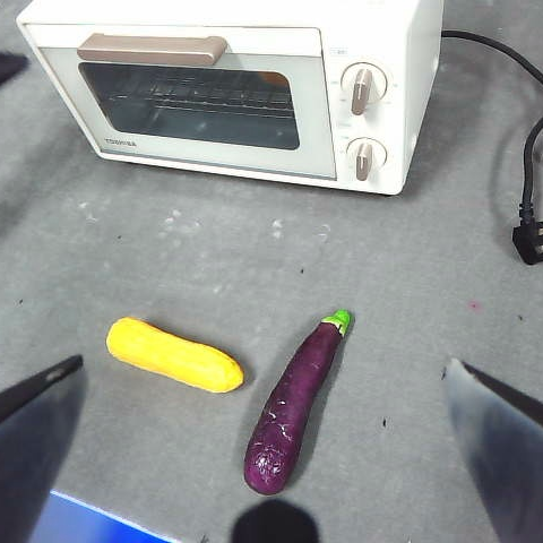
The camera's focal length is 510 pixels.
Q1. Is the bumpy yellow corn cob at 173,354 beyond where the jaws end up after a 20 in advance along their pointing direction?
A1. No

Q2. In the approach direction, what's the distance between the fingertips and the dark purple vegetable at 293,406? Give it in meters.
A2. ~0.206 m

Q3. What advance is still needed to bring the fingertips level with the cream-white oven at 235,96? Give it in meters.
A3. ~0.376 m

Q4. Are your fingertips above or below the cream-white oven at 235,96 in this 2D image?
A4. Below

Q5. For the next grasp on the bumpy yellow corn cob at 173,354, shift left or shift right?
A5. Left

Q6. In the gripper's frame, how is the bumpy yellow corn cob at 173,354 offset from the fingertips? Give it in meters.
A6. 0.078 m left, 0.150 m down, 0.260 m forward

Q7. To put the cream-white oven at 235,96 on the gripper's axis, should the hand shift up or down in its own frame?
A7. Up

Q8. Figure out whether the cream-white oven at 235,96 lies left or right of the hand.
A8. Left

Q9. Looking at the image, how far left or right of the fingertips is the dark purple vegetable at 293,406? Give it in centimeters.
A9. 2.1 cm right

